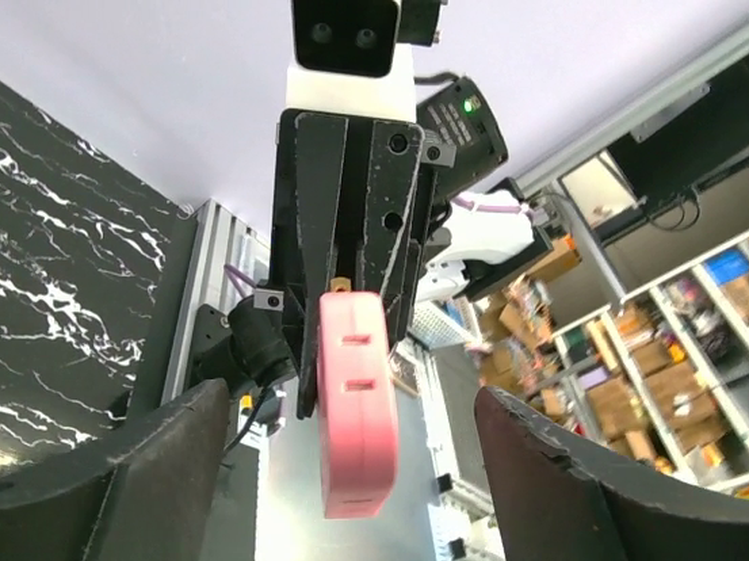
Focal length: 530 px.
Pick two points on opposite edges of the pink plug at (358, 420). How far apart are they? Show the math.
True size ~ 6.2 cm
Edges: (353, 293), (363, 516)
Size in the image = sqrt((363 - 353)**2 + (516 - 293)**2) = 223 px
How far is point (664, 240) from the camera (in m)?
4.007
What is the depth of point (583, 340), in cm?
404.9
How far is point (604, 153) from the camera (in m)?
0.882
